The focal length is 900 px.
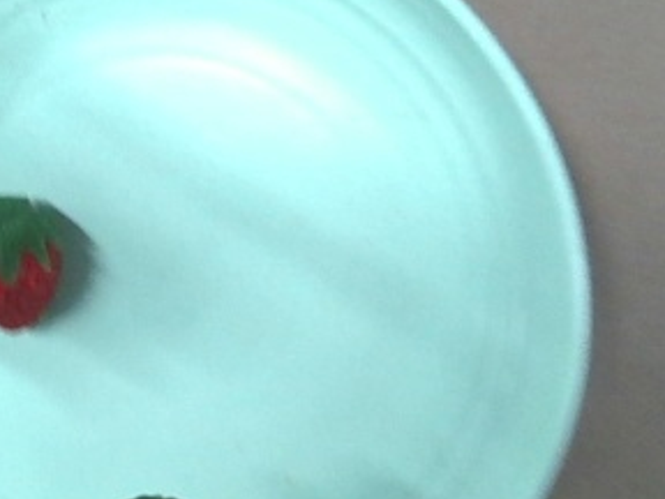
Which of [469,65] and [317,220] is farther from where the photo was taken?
[317,220]

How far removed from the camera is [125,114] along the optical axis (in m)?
0.215

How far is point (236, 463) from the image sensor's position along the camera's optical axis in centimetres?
23.1

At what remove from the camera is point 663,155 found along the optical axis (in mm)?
211

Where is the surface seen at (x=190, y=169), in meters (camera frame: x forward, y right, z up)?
(0.216, -0.035, 0.019)

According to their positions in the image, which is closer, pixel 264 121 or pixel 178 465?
pixel 264 121

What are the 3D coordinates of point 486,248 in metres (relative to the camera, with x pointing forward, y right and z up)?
(0.207, 0.034, 0.000)

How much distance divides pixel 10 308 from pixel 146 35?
0.072 meters

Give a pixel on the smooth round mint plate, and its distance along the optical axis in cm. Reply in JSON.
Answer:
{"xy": [389, 287], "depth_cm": 21.7}

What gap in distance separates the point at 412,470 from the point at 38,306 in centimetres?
10.0

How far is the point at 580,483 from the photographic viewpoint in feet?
0.752

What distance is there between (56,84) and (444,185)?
9.6 cm

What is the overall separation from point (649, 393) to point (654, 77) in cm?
7.4

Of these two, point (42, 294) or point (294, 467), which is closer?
point (42, 294)

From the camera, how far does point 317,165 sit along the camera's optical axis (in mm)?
212

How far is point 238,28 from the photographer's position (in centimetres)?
20.5

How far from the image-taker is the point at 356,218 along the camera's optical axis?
0.214 meters

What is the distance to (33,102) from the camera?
216mm
